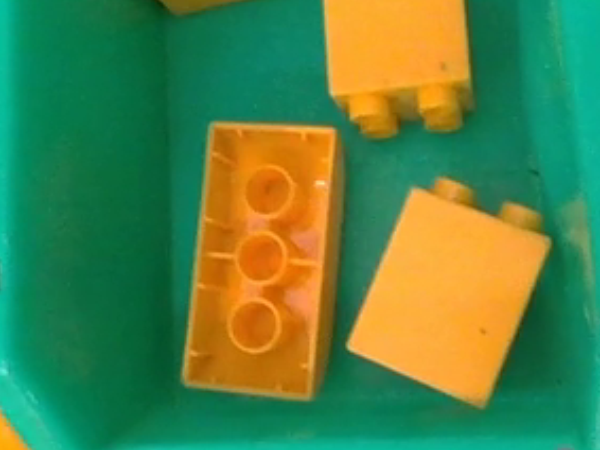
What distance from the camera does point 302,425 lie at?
7.26 inches

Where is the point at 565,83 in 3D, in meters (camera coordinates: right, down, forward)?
(0.044, -0.024, 0.139)

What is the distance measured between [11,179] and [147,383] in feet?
0.225

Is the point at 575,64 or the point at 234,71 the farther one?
the point at 234,71

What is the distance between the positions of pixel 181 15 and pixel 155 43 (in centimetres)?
1.4

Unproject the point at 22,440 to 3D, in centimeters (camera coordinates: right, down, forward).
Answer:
(-5.6, 4.4, 16.7)

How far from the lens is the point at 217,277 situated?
0.200m

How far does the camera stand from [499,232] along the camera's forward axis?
175mm

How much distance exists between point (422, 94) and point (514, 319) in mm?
55

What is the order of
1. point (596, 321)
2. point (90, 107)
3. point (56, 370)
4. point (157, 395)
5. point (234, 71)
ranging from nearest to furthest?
point (596, 321) → point (56, 370) → point (90, 107) → point (157, 395) → point (234, 71)

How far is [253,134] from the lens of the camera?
0.201 m

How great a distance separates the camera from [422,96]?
0.190 meters

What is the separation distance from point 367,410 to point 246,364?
1.19 inches

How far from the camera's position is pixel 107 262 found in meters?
0.188

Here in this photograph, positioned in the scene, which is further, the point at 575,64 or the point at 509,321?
the point at 509,321

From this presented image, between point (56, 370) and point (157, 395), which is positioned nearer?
point (56, 370)

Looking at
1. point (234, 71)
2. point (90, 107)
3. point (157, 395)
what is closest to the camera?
point (90, 107)

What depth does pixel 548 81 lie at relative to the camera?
163 mm

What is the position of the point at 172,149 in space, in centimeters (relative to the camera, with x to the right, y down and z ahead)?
(-3.5, -2.1, 22.8)

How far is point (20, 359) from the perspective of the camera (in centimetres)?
15.2

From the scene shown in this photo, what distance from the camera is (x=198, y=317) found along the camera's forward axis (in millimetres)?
197

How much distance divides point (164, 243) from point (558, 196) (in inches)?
4.11
